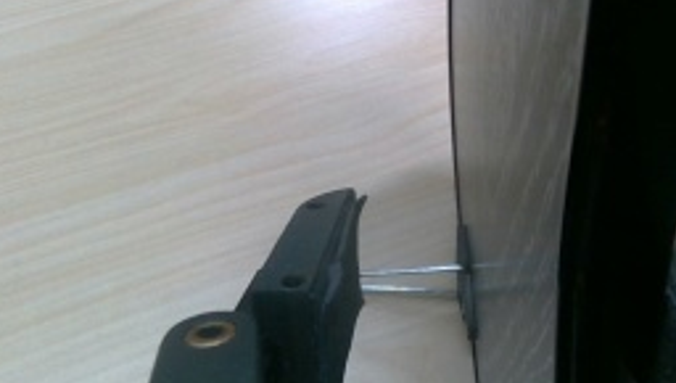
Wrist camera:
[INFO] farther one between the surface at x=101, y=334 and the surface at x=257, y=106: surface at x=257, y=106
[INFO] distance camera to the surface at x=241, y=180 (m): 0.284
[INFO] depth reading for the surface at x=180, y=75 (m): 0.317
